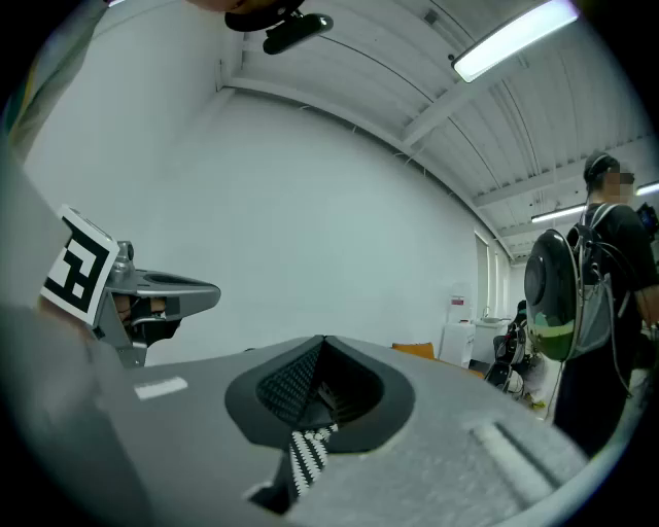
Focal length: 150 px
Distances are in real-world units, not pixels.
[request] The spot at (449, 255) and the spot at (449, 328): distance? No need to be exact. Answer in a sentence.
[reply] The distance of the spot at (449, 255) from the spot at (449, 328) is about 0.8 m.
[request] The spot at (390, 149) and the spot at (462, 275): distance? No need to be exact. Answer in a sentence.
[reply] The distance of the spot at (390, 149) from the spot at (462, 275) is about 1.8 m.
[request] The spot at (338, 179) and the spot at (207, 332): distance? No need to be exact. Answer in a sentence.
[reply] The distance of the spot at (338, 179) from the spot at (207, 332) is about 1.4 m.
